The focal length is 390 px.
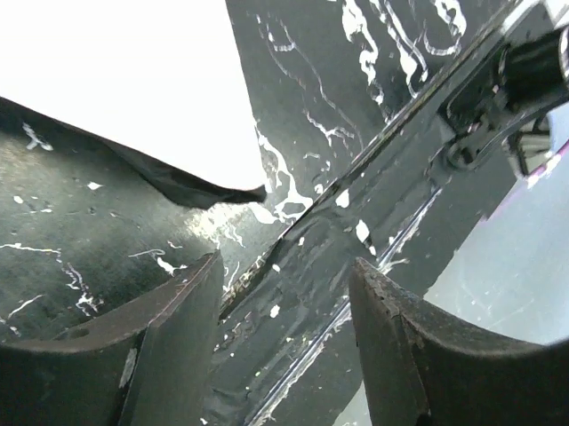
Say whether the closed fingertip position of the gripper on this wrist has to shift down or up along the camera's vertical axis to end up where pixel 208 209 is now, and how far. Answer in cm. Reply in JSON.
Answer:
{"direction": "up", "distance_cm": 2.2}

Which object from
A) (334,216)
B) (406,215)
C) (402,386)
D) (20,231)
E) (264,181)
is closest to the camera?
(402,386)

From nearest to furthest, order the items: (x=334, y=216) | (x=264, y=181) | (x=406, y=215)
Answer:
(x=264, y=181), (x=334, y=216), (x=406, y=215)

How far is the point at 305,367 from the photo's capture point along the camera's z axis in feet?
0.870

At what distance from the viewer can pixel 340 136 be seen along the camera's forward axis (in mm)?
281

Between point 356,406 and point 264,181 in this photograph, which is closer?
point 264,181

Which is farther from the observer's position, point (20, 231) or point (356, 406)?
point (356, 406)

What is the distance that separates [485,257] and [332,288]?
17.4cm

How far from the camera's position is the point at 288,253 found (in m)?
0.262

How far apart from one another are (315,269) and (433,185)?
0.439 ft

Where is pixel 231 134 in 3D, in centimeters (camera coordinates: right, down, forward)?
(-3.3, -4.9, 24.0)

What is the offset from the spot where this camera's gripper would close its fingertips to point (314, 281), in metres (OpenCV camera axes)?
(0.022, 0.029, 0.122)

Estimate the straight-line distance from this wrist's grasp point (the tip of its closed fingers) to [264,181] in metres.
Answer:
0.111

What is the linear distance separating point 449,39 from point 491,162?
119 mm

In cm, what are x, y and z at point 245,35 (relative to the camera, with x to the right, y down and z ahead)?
(-2.5, -11.4, 24.7)

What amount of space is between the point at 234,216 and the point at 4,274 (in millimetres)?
122

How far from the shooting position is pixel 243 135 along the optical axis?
244mm

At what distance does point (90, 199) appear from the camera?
0.671ft

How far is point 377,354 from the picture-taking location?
0.101m

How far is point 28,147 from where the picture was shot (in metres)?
0.192

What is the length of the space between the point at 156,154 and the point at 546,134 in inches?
15.73

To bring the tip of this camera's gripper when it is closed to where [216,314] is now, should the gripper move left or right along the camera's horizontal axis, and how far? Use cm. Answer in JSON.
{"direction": "left", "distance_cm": 2.4}

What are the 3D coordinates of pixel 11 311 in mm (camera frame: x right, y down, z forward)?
(-134, 49, 188)

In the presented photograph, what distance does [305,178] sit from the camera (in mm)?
266

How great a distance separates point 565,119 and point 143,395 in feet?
1.667

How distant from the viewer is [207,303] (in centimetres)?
12.5

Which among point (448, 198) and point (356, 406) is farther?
point (448, 198)
